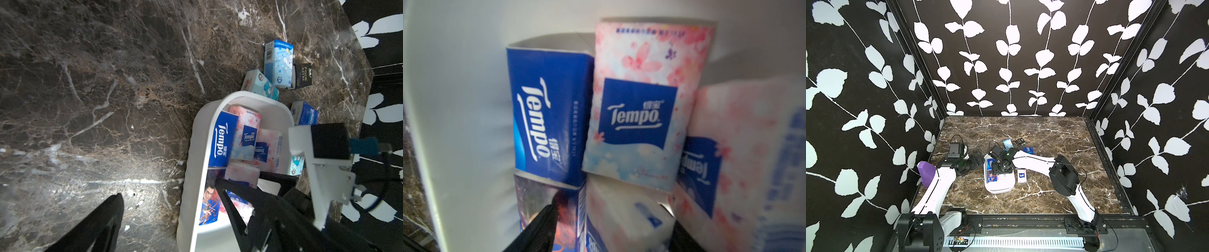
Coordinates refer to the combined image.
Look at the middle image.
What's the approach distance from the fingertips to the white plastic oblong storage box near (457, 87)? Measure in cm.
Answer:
0.5
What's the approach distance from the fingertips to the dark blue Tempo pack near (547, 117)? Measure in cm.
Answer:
0.5
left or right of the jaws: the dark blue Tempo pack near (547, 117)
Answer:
left
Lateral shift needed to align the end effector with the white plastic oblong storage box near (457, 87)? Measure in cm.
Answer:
left 7.0
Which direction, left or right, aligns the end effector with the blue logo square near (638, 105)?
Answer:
right
